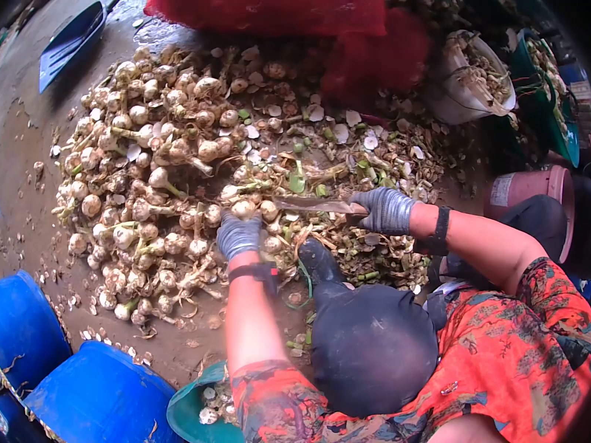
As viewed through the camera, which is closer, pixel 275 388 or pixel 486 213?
pixel 275 388

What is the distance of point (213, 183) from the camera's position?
0.534 m

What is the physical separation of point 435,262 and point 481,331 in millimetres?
510

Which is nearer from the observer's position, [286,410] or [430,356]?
[430,356]

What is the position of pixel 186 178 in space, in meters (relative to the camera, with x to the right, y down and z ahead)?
(-0.259, -0.107, 0.495)

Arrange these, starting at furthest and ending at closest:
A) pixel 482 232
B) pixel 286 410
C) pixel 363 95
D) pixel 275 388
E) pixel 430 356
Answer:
pixel 363 95 → pixel 482 232 → pixel 275 388 → pixel 286 410 → pixel 430 356

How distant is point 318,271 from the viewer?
0.544m

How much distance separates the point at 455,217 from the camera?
0.302 m

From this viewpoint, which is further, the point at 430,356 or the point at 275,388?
the point at 275,388

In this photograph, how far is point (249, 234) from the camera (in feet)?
1.450

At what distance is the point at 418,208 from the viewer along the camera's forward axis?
1.125 ft

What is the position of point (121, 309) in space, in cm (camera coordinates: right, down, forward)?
(-50.8, 25.6, 48.6)

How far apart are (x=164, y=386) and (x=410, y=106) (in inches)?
47.06

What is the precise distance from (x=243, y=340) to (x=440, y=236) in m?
0.344

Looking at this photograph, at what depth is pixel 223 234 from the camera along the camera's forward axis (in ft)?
1.485

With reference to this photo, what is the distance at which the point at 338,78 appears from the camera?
0.477 metres

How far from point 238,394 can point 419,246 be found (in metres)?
0.380

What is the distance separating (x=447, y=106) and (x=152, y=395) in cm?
127.9

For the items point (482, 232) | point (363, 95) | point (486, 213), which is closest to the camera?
point (482, 232)

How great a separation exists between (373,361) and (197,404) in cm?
71.5

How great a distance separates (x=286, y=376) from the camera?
25.5cm

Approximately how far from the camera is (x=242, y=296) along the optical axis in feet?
1.160

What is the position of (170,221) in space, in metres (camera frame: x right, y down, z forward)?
(-0.325, -0.003, 0.528)
